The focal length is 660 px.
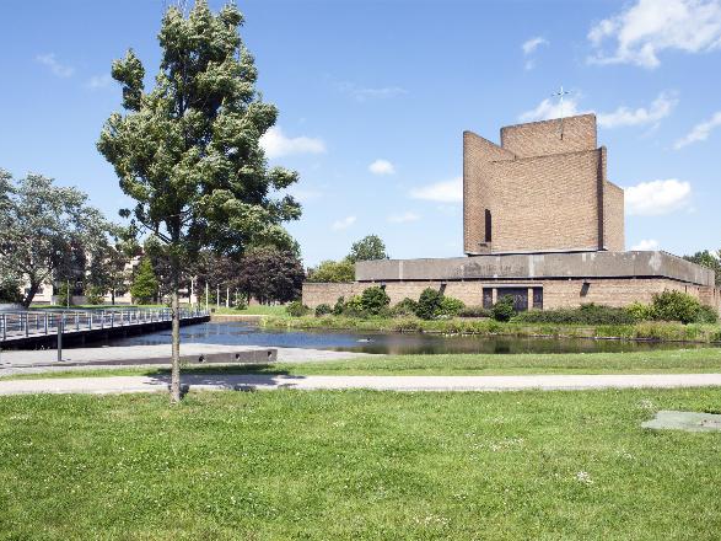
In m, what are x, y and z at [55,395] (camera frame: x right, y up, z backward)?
(-5.81, -2.38, -12.70)

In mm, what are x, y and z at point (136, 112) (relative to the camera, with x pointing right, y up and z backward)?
(-4274, 3019, -12725)

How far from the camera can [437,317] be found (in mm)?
57132

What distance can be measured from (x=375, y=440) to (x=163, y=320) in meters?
48.2

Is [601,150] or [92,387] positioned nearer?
[92,387]

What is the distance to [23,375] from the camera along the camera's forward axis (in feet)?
54.0

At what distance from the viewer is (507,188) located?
207 ft

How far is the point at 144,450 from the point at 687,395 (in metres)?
10.1

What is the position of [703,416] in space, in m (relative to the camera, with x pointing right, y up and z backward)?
(5.61, -2.38, -10.81)

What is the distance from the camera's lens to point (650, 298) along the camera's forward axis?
51.2m

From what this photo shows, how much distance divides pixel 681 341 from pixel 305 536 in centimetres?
4339

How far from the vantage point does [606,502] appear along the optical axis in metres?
6.61

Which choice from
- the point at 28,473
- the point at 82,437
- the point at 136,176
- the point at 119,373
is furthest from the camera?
the point at 119,373

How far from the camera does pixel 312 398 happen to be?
12.5m

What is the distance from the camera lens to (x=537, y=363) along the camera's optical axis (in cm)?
2077

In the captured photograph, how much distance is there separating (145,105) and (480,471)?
9.05m

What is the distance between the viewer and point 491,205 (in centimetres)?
6383

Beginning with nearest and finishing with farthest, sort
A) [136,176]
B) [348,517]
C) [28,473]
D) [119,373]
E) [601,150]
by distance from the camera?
[348,517], [28,473], [136,176], [119,373], [601,150]

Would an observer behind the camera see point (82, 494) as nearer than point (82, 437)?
Yes

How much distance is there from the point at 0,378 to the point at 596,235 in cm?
5234

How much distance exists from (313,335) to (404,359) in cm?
2714

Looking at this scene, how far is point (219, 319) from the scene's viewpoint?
2988 inches

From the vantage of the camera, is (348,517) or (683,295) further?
(683,295)
